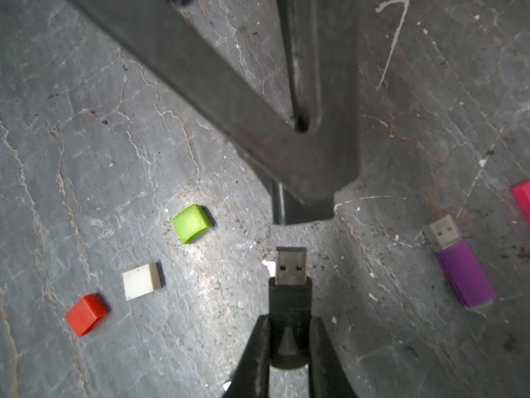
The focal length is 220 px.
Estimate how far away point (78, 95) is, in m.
0.17
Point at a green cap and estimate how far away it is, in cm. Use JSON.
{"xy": [193, 223], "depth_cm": 13.8}
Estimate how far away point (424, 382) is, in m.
0.12
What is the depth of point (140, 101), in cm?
16.2
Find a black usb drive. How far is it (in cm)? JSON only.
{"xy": [290, 289], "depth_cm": 8.7}
